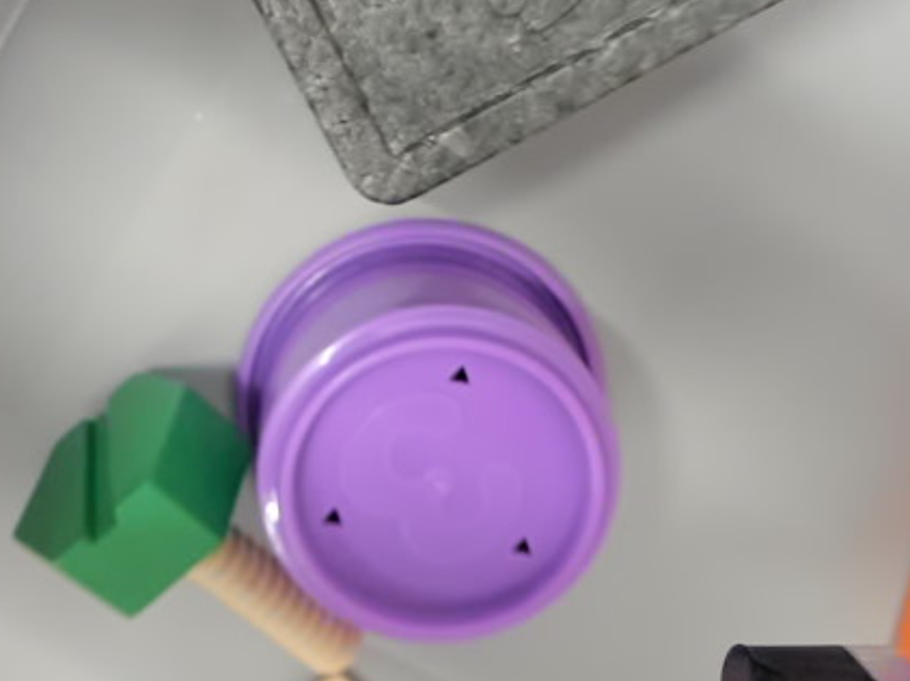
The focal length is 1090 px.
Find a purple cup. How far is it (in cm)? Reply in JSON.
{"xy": [428, 414], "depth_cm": 14.2}
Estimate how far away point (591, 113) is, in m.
0.166
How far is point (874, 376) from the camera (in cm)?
17.9
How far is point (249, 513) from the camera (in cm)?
17.2
